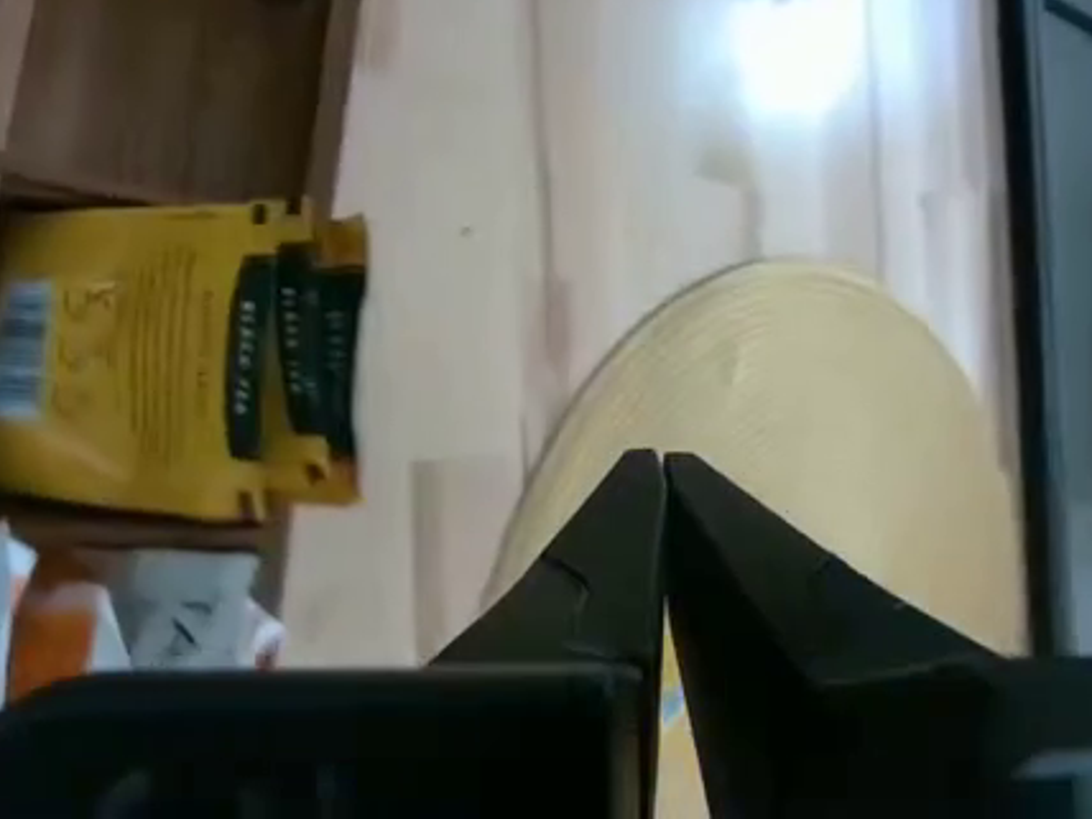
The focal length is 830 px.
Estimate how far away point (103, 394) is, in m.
0.189
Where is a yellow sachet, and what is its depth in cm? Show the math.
Position in the image: (128, 287)
Endpoints: (110, 506), (131, 208)
Apparent size = sqrt((131 - 110)^2 + (506 - 208)^2) = 299 px
Physical size ≈ 7.0 cm
Distance = focal length * physical size / apparent size = 830 * 7.0 / 299 = 19.4 cm
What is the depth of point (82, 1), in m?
0.224
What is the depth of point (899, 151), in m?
0.451
